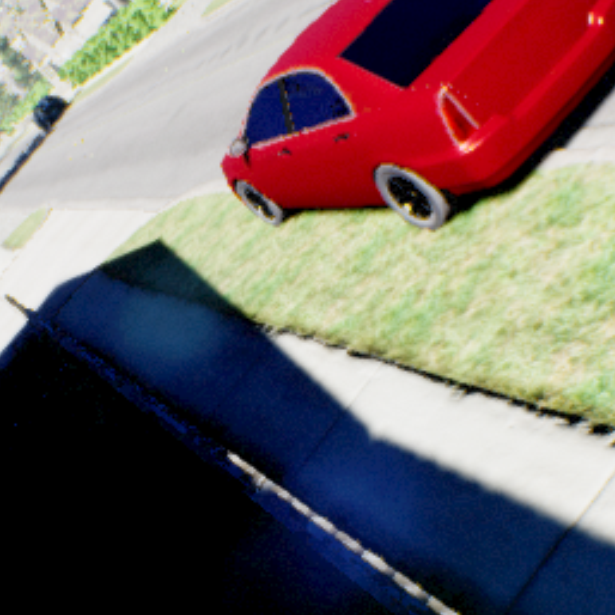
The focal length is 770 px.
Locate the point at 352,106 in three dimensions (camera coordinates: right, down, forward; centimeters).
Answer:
(34, -156, 638)

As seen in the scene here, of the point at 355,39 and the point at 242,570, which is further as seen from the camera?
the point at 355,39

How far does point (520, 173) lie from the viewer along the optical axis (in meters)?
6.37

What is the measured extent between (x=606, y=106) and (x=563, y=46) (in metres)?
0.78

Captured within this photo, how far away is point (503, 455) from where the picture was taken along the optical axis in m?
4.34

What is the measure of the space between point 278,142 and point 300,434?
3.13 metres

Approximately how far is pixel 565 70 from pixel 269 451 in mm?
3507

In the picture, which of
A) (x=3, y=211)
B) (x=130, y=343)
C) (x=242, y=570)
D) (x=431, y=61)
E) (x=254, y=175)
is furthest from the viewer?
(x=3, y=211)

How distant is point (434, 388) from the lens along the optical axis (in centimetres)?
518

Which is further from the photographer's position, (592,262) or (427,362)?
(427,362)

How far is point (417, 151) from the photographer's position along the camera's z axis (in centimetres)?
599

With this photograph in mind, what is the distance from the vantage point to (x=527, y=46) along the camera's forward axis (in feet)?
18.9

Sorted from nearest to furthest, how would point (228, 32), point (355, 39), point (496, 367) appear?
point (496, 367) → point (355, 39) → point (228, 32)

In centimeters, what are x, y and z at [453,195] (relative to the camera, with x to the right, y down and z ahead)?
(111, -83, 618)

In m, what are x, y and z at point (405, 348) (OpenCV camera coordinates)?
(0.71, 0.32, 5.73)

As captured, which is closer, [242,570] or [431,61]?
[242,570]

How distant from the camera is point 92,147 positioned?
28.9 meters

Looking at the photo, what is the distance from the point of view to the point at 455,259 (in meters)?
6.12

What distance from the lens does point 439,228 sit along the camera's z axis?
6.57 metres

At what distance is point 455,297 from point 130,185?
1384cm

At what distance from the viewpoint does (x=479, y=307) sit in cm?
547

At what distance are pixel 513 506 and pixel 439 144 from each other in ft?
9.26

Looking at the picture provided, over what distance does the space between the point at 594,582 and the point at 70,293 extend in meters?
13.1
